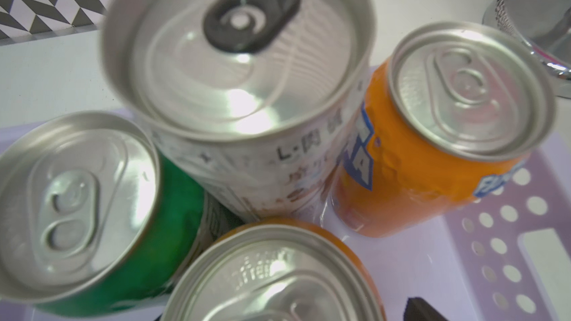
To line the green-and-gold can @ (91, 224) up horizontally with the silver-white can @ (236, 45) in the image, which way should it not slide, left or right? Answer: left
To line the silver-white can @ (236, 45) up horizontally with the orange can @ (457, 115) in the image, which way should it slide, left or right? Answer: right
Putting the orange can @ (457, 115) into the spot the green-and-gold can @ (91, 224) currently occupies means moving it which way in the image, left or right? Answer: left
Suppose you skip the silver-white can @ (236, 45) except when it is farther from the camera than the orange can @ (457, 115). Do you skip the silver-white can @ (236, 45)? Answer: yes
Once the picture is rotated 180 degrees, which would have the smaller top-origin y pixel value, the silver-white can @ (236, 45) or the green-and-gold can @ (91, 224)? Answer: the green-and-gold can
